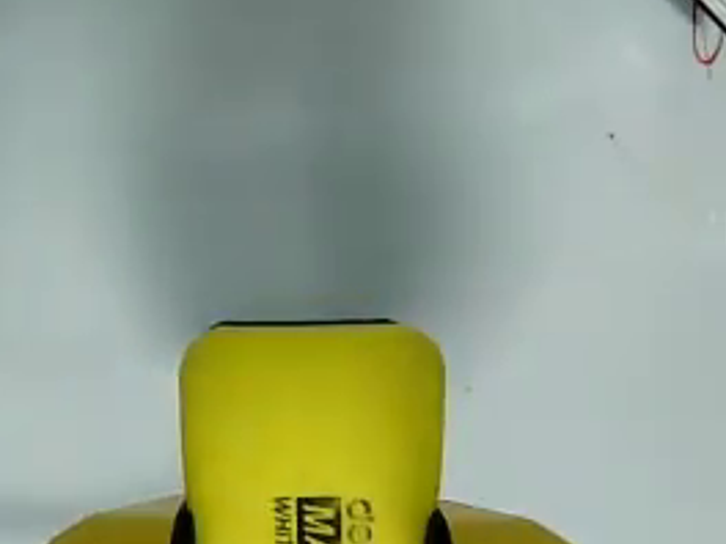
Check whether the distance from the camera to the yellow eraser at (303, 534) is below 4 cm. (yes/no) No
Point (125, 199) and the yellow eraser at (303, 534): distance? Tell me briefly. About 12.0 cm.
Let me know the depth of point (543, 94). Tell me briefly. Roughly 19.1 cm from the viewpoint.
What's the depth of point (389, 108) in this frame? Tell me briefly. Estimated at 18.2 cm.
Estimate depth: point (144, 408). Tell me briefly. Close to 17.0 cm.
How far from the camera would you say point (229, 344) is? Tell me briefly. 9.6 cm, roughly.
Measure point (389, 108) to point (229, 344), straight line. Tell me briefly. Around 11.2 cm, point to point.
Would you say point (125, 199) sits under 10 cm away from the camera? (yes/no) No
